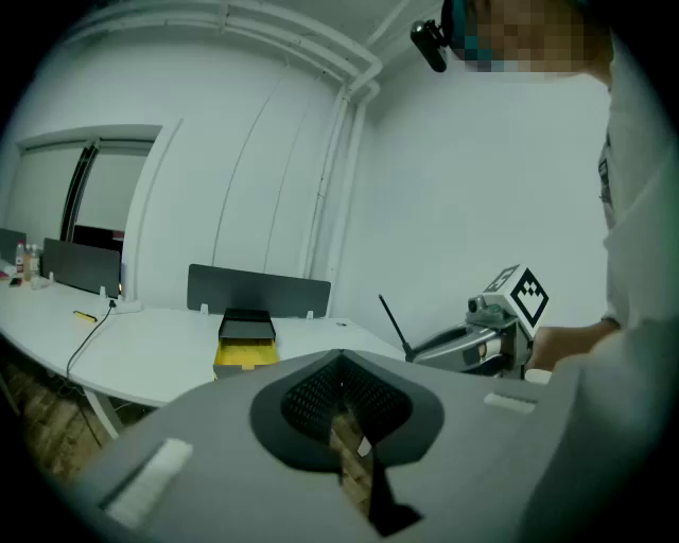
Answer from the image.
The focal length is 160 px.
From the viewpoint of this photo, the spot at [483, 265] is 55 centimetres away.
Checking the spot at [434, 172] against the spot at [346, 205], the one with less depth is the spot at [434, 172].
Of the spot at [401, 384] and the spot at [336, 227], the one with the larger depth is the spot at [336, 227].
The distance between the lens and the spot at [386, 336] is 87 centimetres.
The camera is separated from the spot at [313, 241] by 99 centimetres.
In the real scene, the spot at [401, 384] and the spot at [313, 241] are separated by 98 centimetres, point to point.
